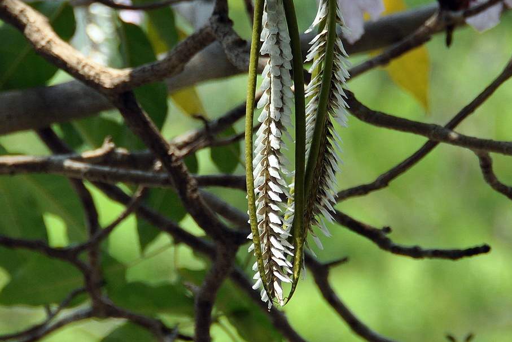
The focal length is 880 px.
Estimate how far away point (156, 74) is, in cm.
39.1
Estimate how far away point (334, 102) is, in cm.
29.3
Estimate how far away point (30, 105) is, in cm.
46.9
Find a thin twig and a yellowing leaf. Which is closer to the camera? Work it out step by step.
Thin twig: pixel (402, 249), depth ~ 41.7 cm
Yellowing leaf: pixel (409, 61), depth ~ 60.0 cm
Depths: 41.7 < 60.0
Answer: thin twig
